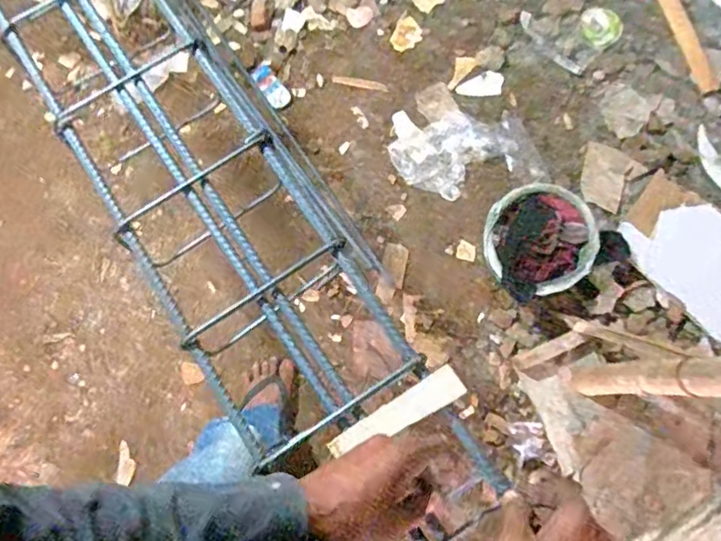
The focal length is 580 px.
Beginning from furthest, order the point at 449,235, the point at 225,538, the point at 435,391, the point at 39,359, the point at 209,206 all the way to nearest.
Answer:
the point at 449,235, the point at 39,359, the point at 209,206, the point at 435,391, the point at 225,538

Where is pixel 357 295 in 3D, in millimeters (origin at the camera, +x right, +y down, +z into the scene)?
(-10, 62, 1405)

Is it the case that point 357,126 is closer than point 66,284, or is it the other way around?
point 66,284

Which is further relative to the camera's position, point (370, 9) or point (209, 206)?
point (370, 9)

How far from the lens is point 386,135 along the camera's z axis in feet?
5.04

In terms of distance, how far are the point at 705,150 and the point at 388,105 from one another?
0.84 meters

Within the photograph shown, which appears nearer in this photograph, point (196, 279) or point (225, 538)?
point (225, 538)

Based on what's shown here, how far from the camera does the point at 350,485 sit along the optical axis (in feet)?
1.46

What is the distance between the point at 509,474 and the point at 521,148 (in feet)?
2.61

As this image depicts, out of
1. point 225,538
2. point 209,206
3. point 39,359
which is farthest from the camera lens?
point 39,359

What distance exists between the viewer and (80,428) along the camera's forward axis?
4.145ft

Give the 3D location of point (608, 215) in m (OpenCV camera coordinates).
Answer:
(0.607, -0.135, 1.471)

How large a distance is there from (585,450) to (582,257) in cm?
43.5

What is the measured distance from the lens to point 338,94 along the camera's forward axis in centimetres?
154.9

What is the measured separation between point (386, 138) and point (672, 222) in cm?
74.1

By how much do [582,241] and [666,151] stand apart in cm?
42.5

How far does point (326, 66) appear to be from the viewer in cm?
156.5

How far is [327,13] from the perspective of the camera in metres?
1.59

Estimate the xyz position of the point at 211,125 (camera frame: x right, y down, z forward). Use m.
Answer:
(-0.380, -0.370, 1.444)

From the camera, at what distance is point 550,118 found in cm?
156.0

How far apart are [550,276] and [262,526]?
107.5 centimetres

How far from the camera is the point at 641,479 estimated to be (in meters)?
1.33

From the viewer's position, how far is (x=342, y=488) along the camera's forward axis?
0.44 metres
